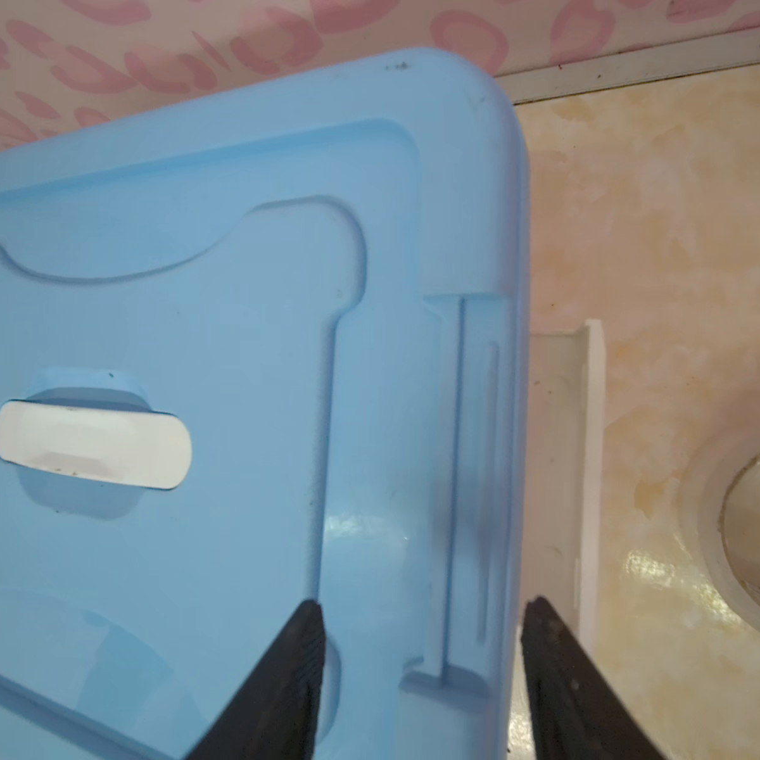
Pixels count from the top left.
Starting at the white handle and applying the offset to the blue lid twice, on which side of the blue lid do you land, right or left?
right
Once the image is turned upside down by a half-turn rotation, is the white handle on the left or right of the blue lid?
right
